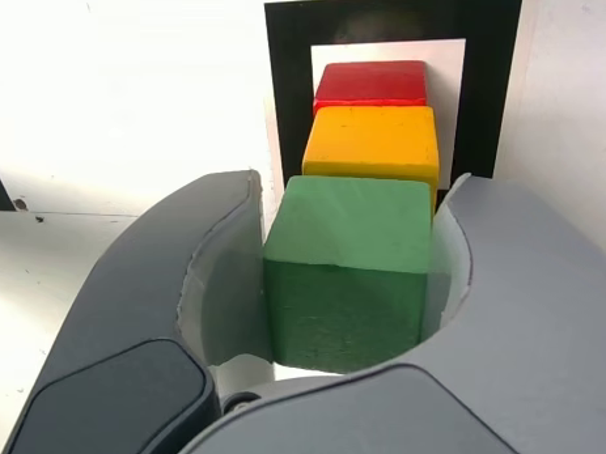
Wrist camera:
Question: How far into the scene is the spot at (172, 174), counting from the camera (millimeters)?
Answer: 264 mm

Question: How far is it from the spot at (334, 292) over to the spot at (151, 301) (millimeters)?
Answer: 49 mm

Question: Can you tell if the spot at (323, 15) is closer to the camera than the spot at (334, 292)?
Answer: no

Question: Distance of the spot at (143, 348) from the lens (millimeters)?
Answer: 72 mm

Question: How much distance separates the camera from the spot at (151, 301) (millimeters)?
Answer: 79 mm

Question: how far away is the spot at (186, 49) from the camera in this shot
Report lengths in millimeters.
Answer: 221 mm

